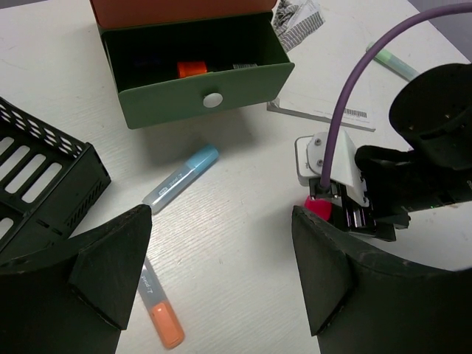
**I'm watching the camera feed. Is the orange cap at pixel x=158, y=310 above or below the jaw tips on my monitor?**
below

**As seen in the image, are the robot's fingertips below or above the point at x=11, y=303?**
above

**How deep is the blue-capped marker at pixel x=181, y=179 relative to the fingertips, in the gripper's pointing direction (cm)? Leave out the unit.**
15.2

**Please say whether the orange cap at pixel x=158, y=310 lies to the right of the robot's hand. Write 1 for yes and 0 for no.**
0

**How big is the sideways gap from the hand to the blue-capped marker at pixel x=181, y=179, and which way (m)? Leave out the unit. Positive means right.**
-0.059

